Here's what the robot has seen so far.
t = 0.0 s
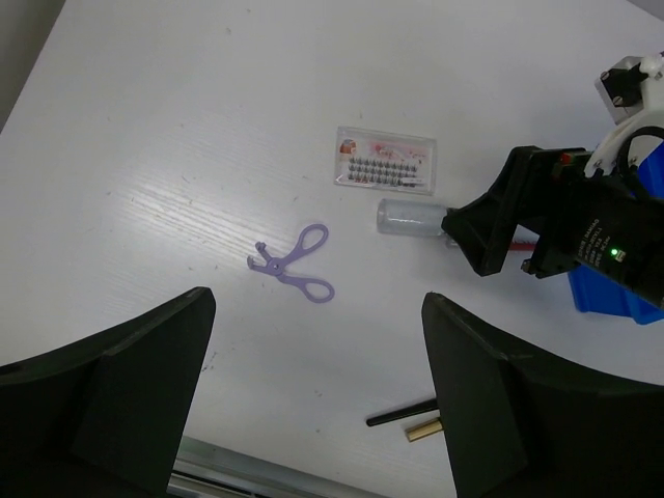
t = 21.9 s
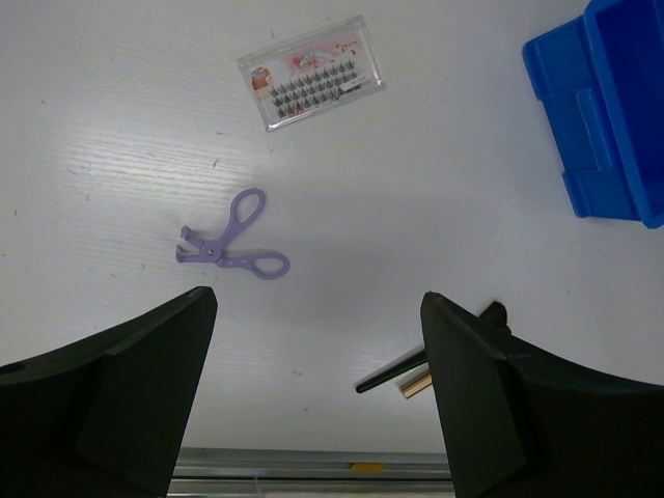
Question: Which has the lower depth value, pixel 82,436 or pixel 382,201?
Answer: pixel 82,436

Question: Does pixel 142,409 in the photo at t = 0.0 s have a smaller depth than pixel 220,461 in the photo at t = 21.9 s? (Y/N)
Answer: Y

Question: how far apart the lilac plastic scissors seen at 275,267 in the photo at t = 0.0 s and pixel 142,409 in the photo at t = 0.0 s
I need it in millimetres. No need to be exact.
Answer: ~337 millimeters

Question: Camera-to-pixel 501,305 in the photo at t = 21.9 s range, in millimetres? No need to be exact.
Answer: ~425 millimeters

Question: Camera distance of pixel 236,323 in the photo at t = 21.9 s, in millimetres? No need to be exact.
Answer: ~380 millimeters

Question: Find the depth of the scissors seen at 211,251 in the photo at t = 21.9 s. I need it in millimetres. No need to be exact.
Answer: ~365 millimeters

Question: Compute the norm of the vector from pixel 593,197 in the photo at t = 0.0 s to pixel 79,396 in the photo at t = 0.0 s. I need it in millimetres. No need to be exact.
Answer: ~310 millimeters

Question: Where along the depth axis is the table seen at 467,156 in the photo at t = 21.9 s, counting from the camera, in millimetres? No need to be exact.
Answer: ~399 millimeters

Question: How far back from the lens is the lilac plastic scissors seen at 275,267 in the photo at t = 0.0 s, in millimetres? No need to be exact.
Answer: ~431 millimeters

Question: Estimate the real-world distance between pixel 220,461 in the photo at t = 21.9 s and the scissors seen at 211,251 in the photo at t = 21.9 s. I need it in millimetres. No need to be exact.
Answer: ~209 millimeters

